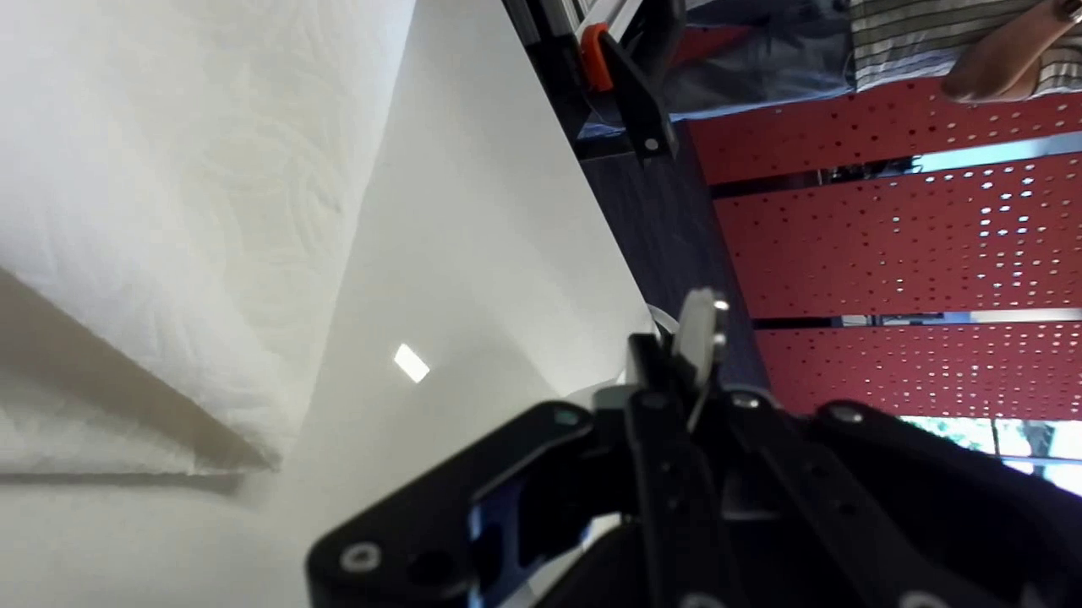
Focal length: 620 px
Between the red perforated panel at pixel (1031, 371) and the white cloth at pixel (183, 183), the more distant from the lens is the red perforated panel.
